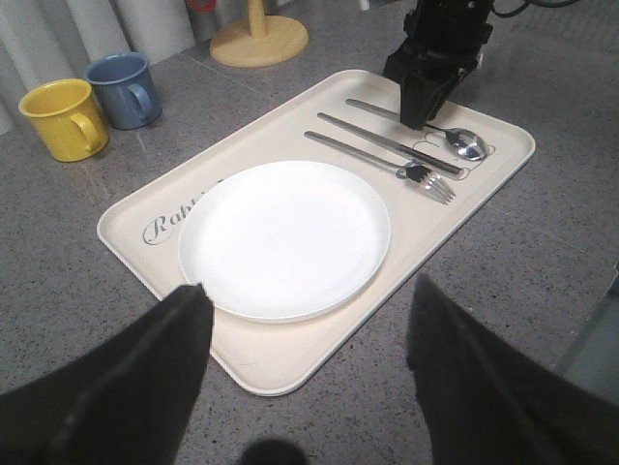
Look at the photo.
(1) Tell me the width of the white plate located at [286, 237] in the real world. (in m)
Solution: ~0.184 metres.
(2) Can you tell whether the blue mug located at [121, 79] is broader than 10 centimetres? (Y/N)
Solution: N.
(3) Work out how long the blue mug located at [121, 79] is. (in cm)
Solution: ~9.1 centimetres.
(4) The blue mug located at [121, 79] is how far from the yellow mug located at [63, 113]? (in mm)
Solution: ~74 millimetres.
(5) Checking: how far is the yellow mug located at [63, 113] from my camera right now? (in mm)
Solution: ~501 millimetres.
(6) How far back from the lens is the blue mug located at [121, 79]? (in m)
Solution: ~0.536 metres.
